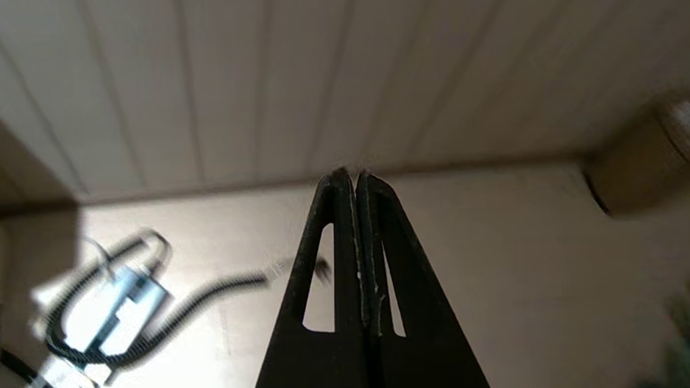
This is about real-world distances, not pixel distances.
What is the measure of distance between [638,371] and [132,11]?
1279 mm

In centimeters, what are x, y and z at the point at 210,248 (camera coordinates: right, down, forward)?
(-30.3, 12.4, 105.7)

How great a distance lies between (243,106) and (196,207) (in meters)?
0.34

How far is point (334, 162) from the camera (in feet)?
3.62

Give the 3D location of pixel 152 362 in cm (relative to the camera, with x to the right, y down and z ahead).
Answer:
(-39.0, 34.3, 93.2)

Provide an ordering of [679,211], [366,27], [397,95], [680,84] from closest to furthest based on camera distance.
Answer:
[366,27] < [397,95] < [680,84] < [679,211]

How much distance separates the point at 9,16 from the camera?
59.4 cm

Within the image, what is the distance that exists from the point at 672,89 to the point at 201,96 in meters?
1.03

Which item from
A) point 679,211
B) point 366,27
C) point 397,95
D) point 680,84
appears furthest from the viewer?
point 679,211

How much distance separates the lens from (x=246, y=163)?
103.5 cm

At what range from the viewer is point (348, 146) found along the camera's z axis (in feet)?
3.47

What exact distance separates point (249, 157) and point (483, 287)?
24.57 inches

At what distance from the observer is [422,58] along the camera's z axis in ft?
2.79

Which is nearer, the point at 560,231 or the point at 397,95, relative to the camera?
the point at 397,95

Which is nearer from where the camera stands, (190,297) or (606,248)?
(190,297)

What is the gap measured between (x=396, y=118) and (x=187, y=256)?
0.54m

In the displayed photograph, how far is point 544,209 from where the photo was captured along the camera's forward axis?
1273 millimetres

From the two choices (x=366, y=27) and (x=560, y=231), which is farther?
(x=560, y=231)

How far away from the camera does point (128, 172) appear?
0.97 meters

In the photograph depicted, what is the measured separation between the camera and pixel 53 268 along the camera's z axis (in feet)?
3.20

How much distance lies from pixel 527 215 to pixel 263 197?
0.67 metres

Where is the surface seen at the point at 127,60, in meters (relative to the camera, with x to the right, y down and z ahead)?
(-0.330, -0.203, 0.706)

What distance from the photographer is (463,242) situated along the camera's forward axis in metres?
1.18
